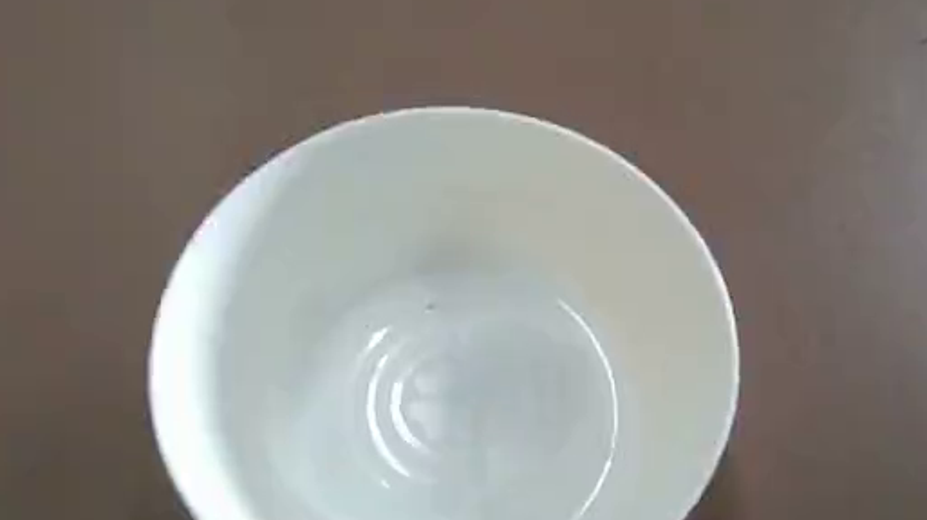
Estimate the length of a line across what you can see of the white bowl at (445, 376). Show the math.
Real size: about 11.5 cm
Edges: (150, 371), (736, 371)
Apparent size = 736 - 150 = 586 px
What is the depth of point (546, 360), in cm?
18.5
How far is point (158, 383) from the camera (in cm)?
13.4
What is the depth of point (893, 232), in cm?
21.7
